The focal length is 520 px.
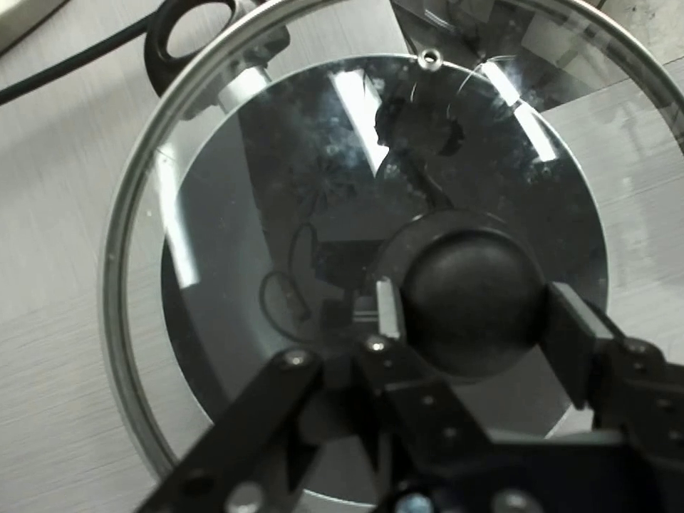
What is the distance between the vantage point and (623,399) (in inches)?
3.98

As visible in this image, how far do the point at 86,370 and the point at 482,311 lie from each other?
1.234 feet

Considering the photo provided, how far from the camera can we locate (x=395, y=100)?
0.702 ft

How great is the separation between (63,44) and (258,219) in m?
0.329

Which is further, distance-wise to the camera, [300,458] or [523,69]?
[523,69]

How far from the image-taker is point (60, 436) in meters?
0.436

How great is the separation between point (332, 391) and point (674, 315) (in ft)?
1.099

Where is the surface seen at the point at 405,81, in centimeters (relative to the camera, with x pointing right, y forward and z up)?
(2.6, 21.4, 7.2)

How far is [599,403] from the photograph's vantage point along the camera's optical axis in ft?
0.416

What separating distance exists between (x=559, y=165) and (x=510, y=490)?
0.174m

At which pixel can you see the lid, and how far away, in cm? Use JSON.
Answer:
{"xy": [323, 172], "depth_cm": 21.4}

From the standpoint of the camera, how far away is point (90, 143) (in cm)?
43.0

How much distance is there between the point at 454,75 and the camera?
0.705ft

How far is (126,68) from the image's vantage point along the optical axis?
0.425 m

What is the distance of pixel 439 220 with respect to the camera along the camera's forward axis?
0.577 feet

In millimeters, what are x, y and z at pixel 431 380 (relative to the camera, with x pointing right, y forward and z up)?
(18, 104, -25)

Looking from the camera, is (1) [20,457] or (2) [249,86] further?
(1) [20,457]

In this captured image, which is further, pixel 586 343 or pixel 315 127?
pixel 315 127
